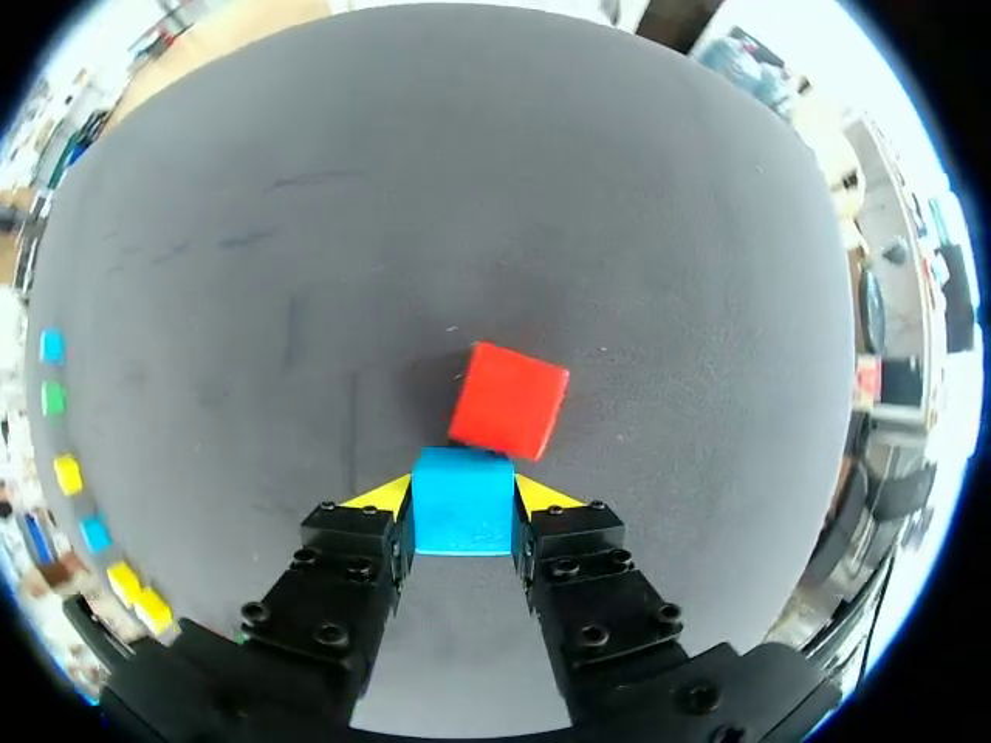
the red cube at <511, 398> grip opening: 3.0 centimetres
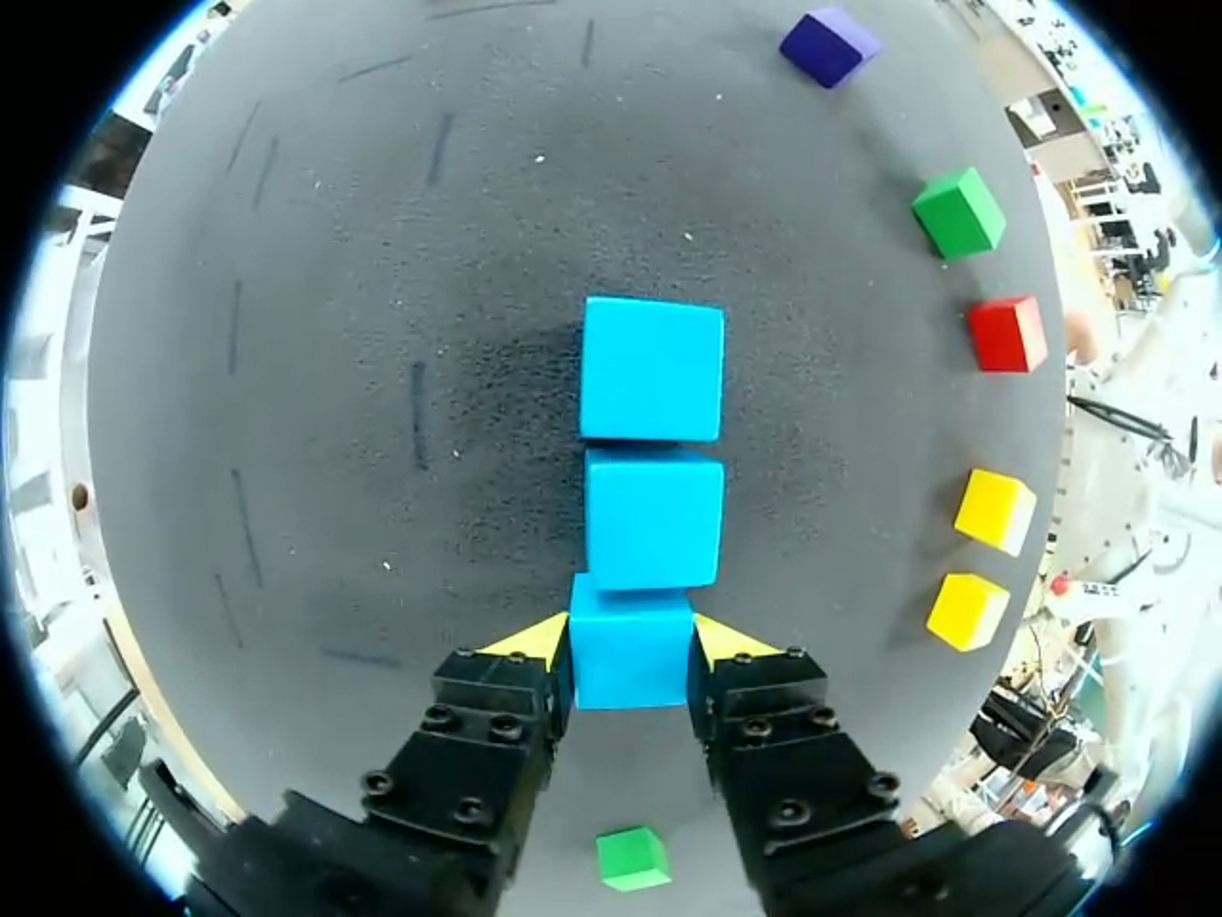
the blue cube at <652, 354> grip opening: 2.9 centimetres
